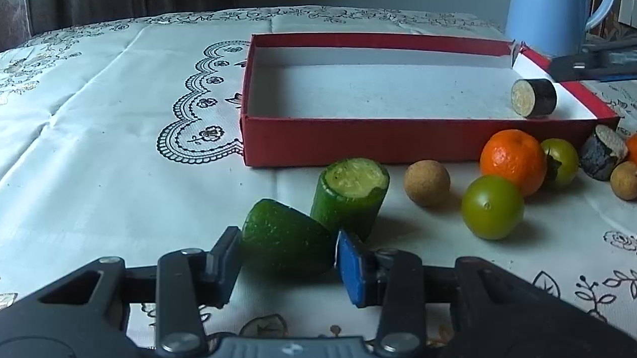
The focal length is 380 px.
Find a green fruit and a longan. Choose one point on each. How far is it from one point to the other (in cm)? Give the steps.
Green fruit: at (493, 208), depth ≈ 16.1 cm
Longan: at (426, 183), depth ≈ 19.1 cm
Offset in the image plane ≈ 2.8 cm
Depth offset = 19.1 - 16.1 = 3.0 cm
Distance = √(offset in the image plane² + depth offset²) = √(2.8² + 3.0²) = 4.1 cm
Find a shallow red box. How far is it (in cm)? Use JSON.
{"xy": [352, 142], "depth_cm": 22.0}
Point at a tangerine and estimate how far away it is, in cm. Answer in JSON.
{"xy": [513, 160], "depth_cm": 18.8}
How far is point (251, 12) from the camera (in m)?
0.624
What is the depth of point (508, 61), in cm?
39.2
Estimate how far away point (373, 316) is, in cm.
13.6
